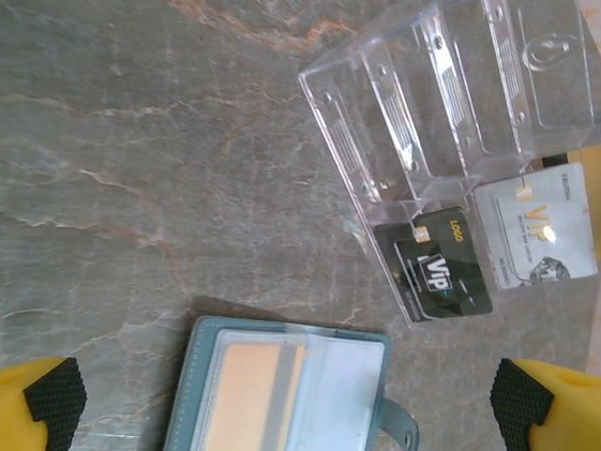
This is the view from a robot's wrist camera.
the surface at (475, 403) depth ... 16 inches
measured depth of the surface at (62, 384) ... 3 inches
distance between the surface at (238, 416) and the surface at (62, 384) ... 5 inches
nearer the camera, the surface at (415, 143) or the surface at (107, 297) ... The surface at (107, 297)
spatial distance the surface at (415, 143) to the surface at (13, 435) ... 9 inches
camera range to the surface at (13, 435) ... 3 inches
